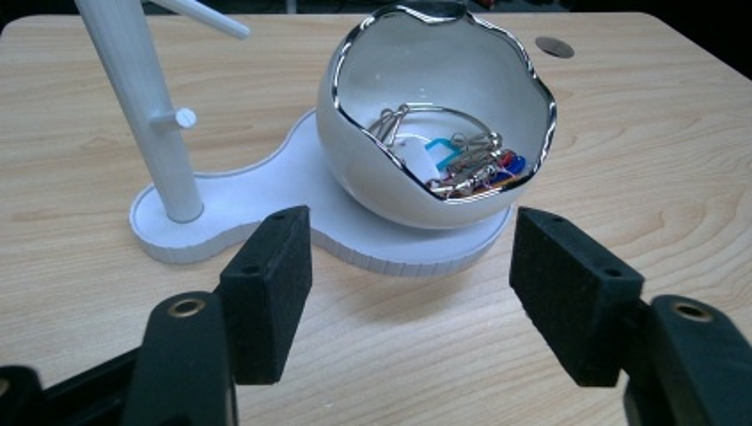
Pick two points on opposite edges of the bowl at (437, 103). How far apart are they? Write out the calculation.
True span ≈ 12.1 cm
Opposite edges: (334, 54), (530, 178)
Span in pixels = √((530 - 334)² + (178 - 54)²) = 232 px
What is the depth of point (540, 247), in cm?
8.9
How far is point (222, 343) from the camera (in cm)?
5.7
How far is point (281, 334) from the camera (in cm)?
7.8
